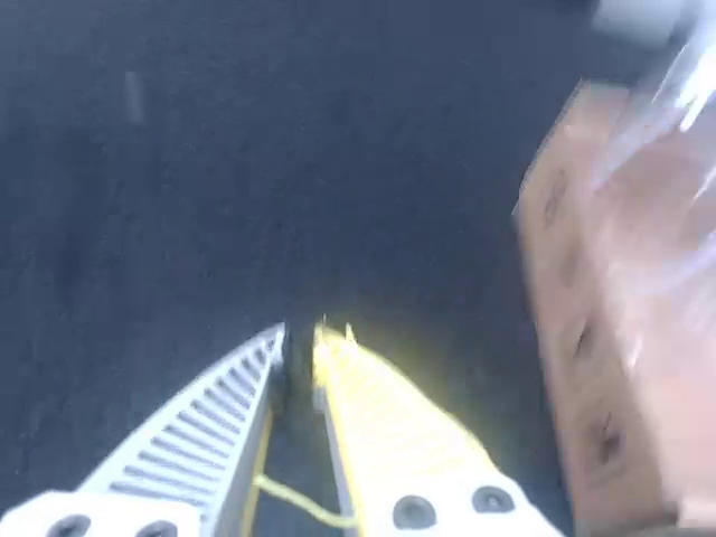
the box wall at column 582, row 336 vs point column 339, row 425 closest: Point column 339, row 425.
point column 552, row 119 camera depth: 29.3 centimetres.
Euclidean distance the box wall at column 582, row 336 to point column 69, row 463: 18.7 centimetres.
point column 69, row 463 camera range: 17.3 centimetres.
camera distance point column 354, row 160 minus point column 655, row 169: 5.6 centimetres.
estimated depth of point column 175, row 180: 24.0 centimetres.
estimated depth of point column 403, row 324: 21.4 centimetres.
